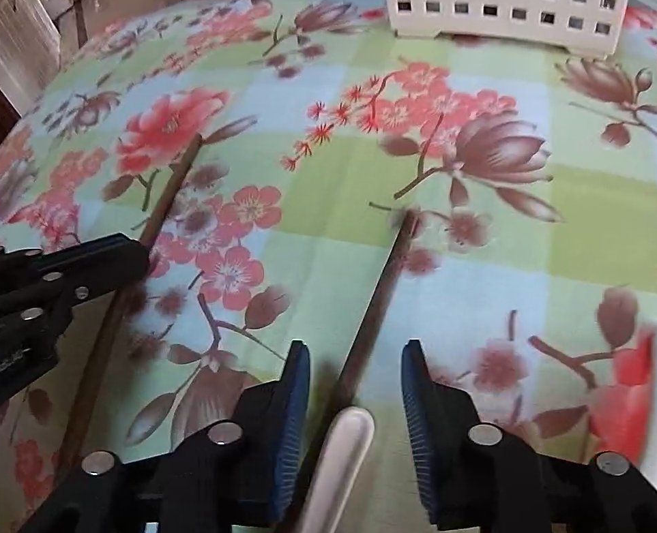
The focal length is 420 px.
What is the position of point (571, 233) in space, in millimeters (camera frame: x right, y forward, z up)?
(94, 144, 12)

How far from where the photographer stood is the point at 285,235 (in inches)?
6.81

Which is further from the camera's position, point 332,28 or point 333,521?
point 332,28

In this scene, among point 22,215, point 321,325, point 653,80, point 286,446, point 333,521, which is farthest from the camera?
point 22,215

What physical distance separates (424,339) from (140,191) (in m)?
0.166

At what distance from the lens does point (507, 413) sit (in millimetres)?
120

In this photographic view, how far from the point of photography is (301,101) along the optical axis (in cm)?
21.5

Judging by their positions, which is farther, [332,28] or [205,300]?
[332,28]

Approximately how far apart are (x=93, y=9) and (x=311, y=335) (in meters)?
4.206

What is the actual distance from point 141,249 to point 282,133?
0.090m

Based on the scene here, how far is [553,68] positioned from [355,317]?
0.583ft

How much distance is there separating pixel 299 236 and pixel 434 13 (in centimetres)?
15.6

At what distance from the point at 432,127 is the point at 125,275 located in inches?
6.04

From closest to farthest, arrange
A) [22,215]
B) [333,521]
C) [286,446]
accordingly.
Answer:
[286,446] < [333,521] < [22,215]

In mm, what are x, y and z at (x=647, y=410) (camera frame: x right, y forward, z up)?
(107, 106, -50)

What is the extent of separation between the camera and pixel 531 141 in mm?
169

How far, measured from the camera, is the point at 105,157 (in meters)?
0.237

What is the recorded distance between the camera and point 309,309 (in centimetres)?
15.4

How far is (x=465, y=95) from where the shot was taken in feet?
0.630

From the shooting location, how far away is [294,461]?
0.088 metres

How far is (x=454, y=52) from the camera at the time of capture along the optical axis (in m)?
0.212

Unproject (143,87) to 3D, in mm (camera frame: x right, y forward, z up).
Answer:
(-139, 269, 130)

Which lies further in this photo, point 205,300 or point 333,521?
point 205,300
